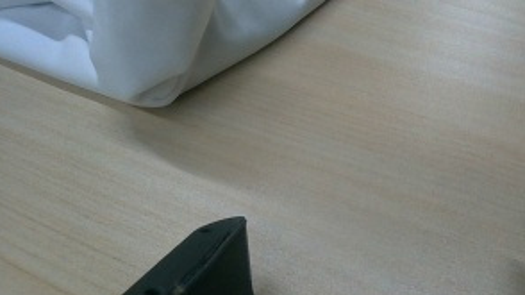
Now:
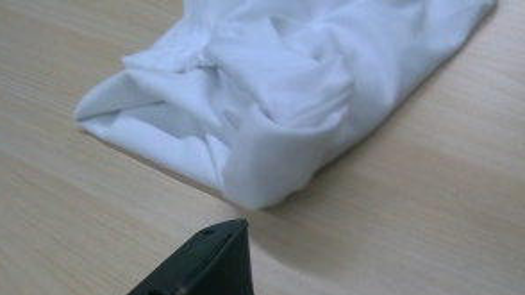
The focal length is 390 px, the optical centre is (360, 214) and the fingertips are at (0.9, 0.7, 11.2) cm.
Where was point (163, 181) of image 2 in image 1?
[39, 88]
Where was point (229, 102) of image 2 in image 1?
out of view
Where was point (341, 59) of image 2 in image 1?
out of view
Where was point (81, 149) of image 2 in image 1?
out of view
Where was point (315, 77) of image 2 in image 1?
out of view
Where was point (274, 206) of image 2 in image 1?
[162, 107]
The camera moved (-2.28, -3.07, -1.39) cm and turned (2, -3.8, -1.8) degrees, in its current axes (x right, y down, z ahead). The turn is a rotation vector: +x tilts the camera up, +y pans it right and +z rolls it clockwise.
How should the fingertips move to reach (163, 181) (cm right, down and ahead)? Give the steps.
Same point in image 1: (39, 88)
Lens distortion: small
Without the rotation = (39, 88) rotated by (-2, 3.8, 1.8) degrees = (87, 100)
Parallax in y = 100 - 181 = -81 px
Pixels from centre = 100 - 214 = -114 px
Depth = (focal length * move down - pixels from centre * move ahead) / parallax = (390 * (-3.07) - (-114) * (-1.39)) / (-81) = (-1197.3 - 158.46) / (-81) = -1355.76 / (-81) = 16.7 cm
Right of the camera = (x - centre x) * depth / focal length = (163 - 360) * 16.7 / 390 = -8.4 cm
Down from the camera = (y - centre y) * depth / focal length = (181 - 214) * 16.7 / 390 = -1.4 cm
From the fingertips = (right, down, depth) - fingertips = (-8.4, -1.4, 16.7) - (0.9, 0.7, 11.2) = (-9.3, -2.1, 5.5) cm
If I closed now, would that point be between the fingertips? no
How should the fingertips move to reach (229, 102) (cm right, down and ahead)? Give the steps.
Same point in image 1: out of view, so can't triangulate
Estimated depth: about 15.8 cm
Right of the camera = (x - centre x) * depth / focal length = (229 - 360) * 15.8 / 390 = -5.3 cm
Down from the camera = (y - centre y) * depth / focal length = (102 - 214) * 15.8 / 390 = -4.5 cm
From the fingertips = (right, down, depth) - fingertips = (-5.3, -4.5, 15.8) - (0.9, 0.7, 11.2) = (-6.2, -5.2, 4.6) cm
If I closed now, would that point be between the fingertips? no
